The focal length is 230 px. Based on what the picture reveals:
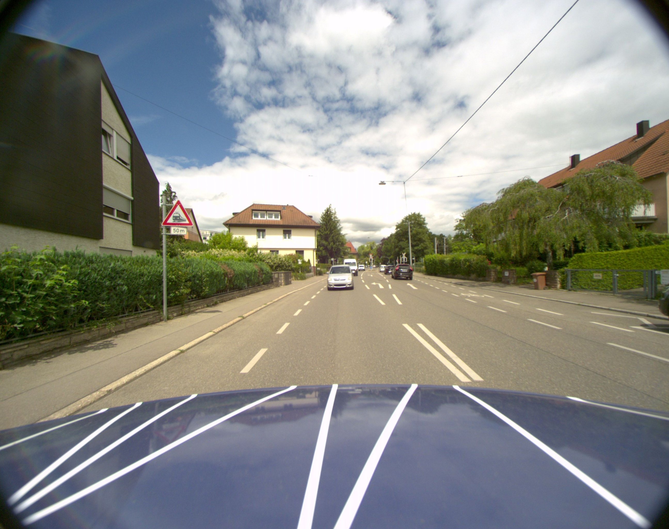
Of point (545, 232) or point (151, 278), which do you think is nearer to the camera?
point (151, 278)

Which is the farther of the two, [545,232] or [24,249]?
[545,232]

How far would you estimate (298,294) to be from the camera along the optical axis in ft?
47.1

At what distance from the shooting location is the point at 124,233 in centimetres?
1160

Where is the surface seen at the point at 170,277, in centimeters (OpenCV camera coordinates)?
(-492, 29, 698)

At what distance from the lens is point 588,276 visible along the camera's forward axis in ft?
37.4

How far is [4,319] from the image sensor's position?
3589 mm

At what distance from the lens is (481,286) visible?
16503mm

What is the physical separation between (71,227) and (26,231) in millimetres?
1620

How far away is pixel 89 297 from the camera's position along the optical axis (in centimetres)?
475

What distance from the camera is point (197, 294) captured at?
815 cm

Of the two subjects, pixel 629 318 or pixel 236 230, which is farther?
pixel 236 230

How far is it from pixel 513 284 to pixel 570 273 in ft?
13.4

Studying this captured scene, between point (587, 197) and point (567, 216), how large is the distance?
1163 millimetres

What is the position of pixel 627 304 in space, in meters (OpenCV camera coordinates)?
(10.80, 1.37, 8.68)

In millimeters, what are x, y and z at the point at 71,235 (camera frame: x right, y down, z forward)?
(-9438, -1108, 8390)

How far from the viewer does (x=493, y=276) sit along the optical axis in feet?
57.7

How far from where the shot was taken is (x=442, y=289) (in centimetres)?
1538

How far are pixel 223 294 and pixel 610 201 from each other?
18516 mm

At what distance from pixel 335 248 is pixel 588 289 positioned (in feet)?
152

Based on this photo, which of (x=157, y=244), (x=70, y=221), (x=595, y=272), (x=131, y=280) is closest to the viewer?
(x=131, y=280)

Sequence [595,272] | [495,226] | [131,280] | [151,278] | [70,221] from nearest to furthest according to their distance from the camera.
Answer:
[131,280] → [151,278] → [70,221] → [595,272] → [495,226]

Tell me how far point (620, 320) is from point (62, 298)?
13.7 meters
